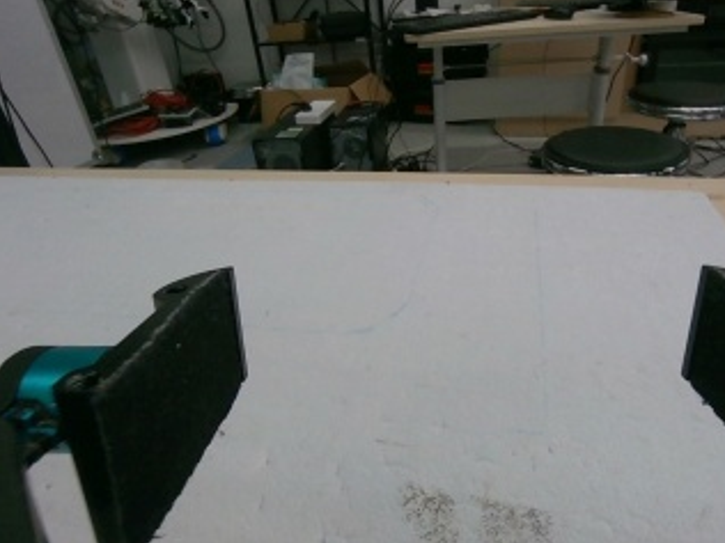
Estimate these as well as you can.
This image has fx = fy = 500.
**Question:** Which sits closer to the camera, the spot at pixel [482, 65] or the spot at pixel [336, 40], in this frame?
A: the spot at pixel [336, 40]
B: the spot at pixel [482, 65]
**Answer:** B

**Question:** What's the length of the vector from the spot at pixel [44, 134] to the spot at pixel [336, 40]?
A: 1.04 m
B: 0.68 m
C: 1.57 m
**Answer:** C

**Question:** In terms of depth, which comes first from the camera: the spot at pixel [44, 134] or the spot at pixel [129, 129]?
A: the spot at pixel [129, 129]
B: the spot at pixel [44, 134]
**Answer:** B

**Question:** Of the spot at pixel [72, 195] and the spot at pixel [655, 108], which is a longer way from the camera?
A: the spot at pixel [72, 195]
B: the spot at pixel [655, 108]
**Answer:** B

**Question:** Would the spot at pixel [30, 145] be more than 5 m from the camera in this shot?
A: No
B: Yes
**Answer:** A

